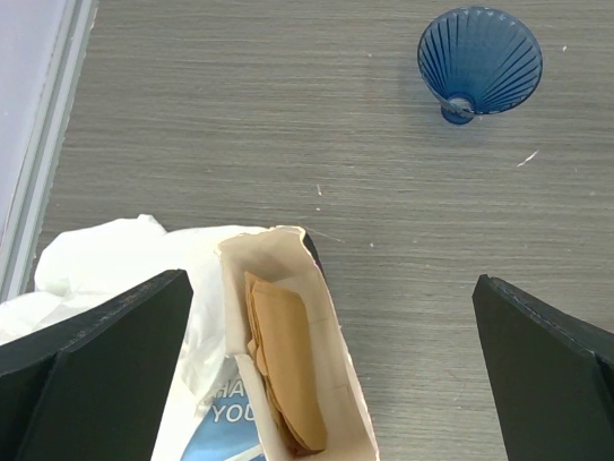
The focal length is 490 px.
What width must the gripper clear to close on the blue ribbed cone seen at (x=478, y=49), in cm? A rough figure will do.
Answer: about 9 cm
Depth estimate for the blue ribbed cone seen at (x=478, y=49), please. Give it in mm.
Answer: about 398 mm
